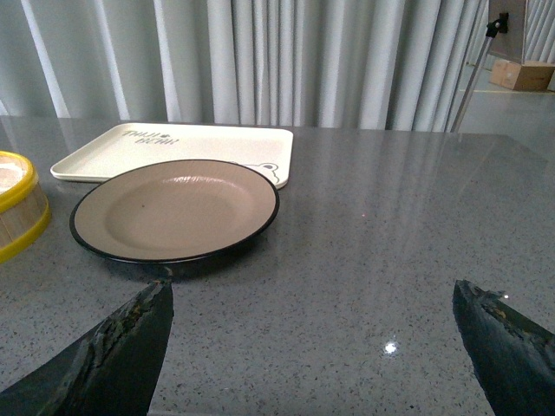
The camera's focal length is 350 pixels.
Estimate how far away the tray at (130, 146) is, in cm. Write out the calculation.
True size: about 37.7 cm
Edges: (75, 151), (289, 158)
Size in pixels = sqrt((289 - 75)^2 + (158 - 151)^2) = 214 px
Distance from the camera = focal length * true size / size in pixels = 350 * 37.7 / 214 = 61.7 cm
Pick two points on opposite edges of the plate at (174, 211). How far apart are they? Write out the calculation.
True size: about 21.7 cm
Edges: (70, 224), (278, 198)
Size in pixels = sqrt((278 - 70)^2 + (224 - 198)^2) = 210 px
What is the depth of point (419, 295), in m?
0.333
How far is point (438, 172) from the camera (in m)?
0.596
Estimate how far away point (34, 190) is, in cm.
40.2
